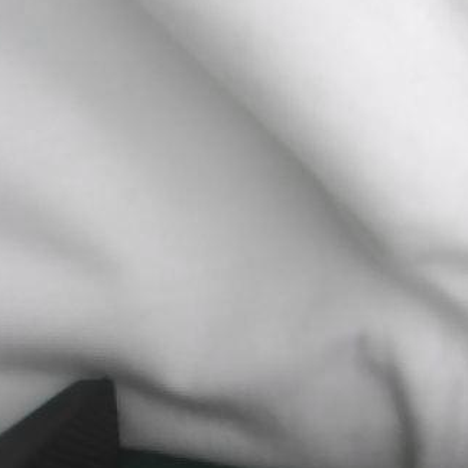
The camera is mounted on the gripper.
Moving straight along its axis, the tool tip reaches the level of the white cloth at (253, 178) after 9 millimetres.
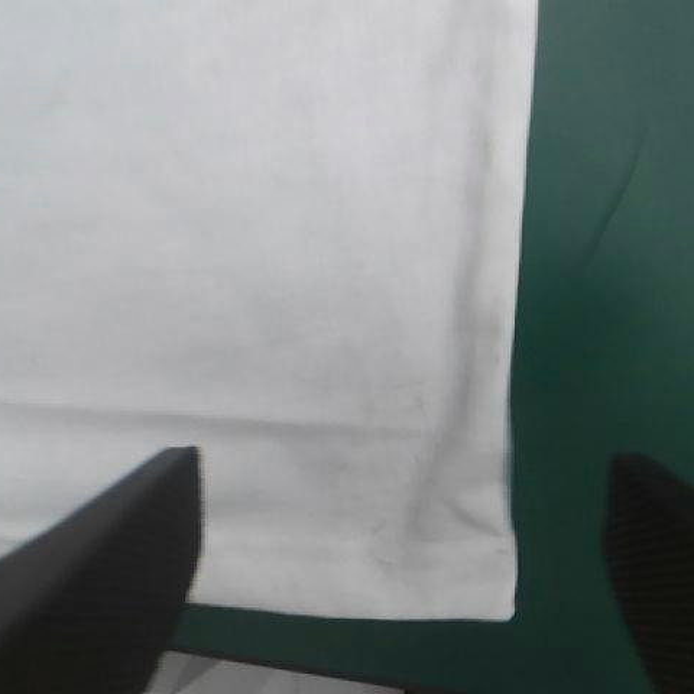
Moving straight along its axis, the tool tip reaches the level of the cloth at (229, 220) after 75 millimetres.
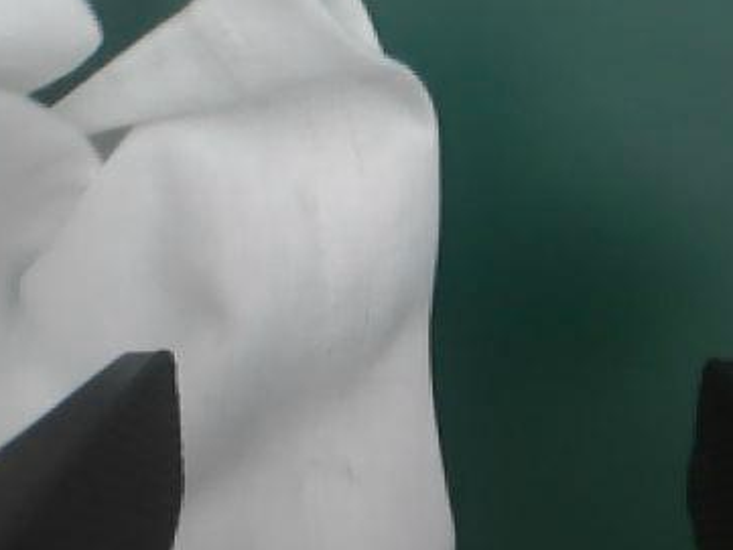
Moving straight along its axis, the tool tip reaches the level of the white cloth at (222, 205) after 47 millimetres.
